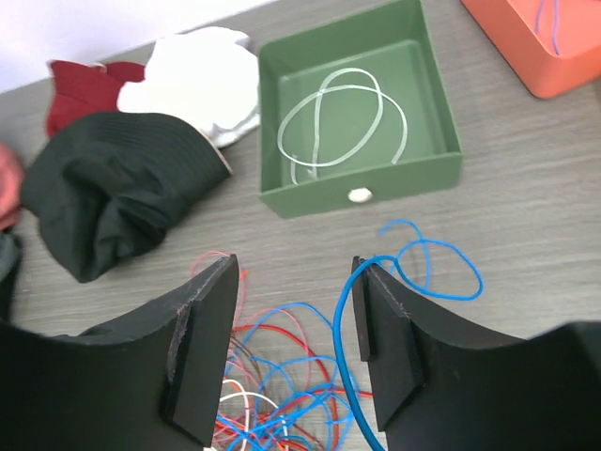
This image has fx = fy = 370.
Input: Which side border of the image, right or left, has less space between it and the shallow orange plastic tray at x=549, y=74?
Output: right
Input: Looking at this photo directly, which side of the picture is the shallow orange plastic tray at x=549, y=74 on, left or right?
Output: right
